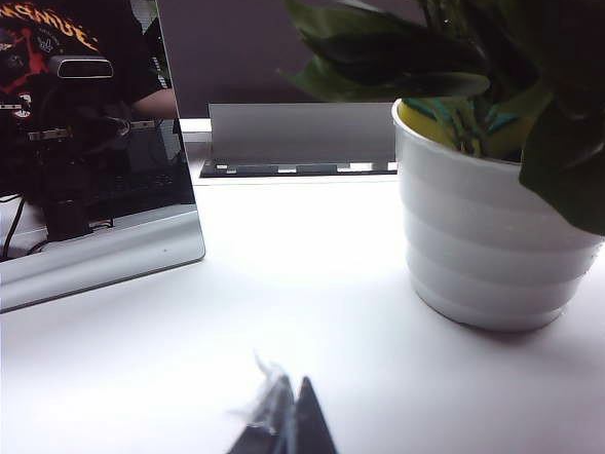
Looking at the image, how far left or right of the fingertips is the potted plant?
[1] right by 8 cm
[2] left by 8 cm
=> [1] right by 8 cm
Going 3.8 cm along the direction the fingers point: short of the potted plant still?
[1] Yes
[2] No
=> [1] Yes
